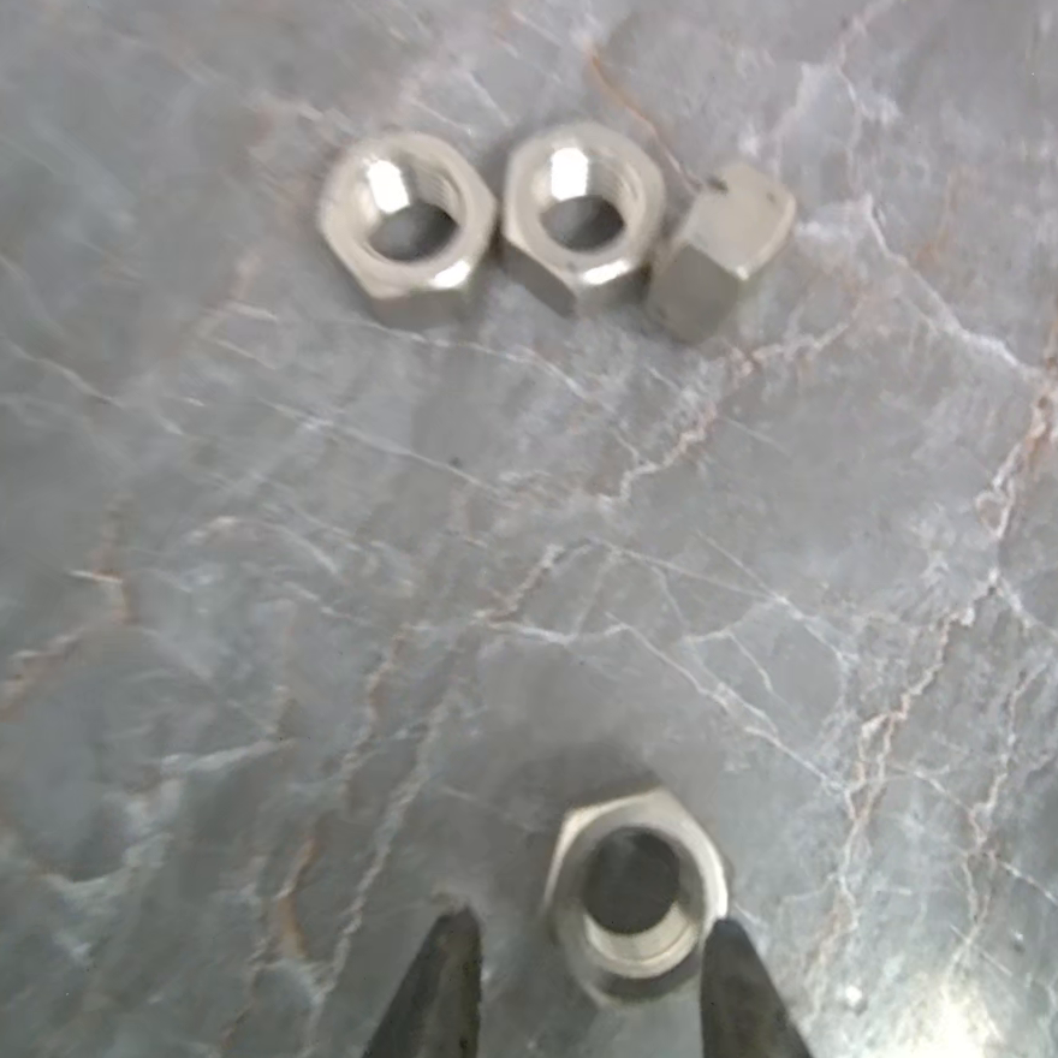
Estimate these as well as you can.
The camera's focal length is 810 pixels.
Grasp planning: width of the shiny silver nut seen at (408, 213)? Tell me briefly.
Best guess: 23 millimetres.
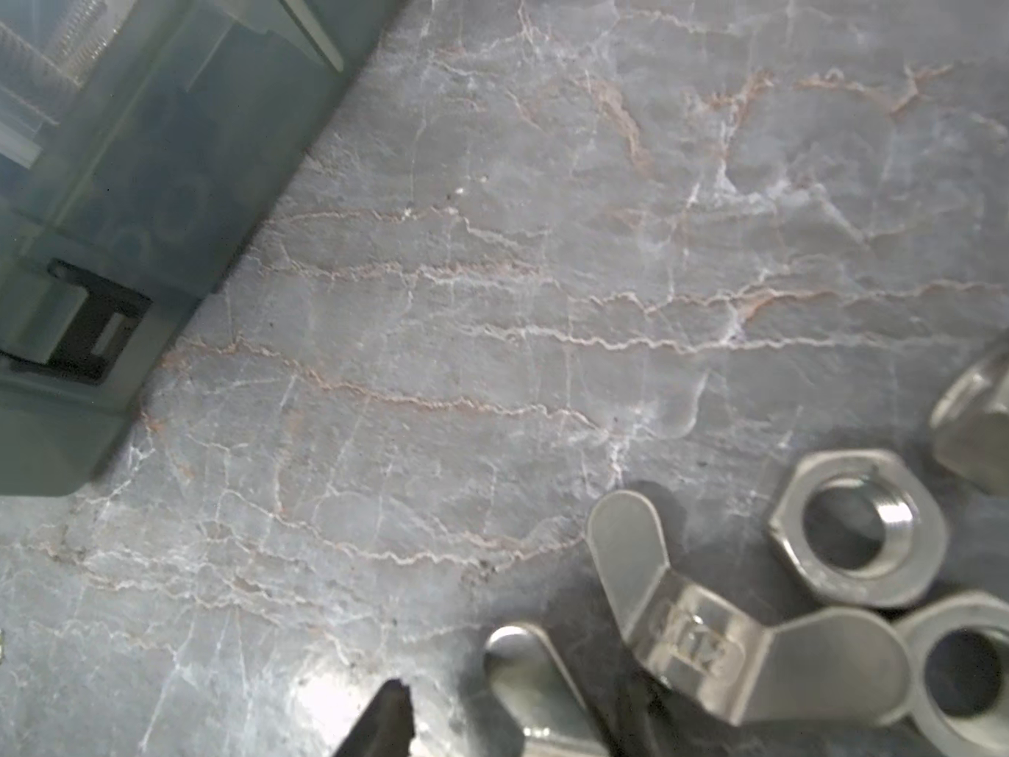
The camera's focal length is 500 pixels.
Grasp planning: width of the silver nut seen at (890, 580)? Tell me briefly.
Best guess: 25 millimetres.
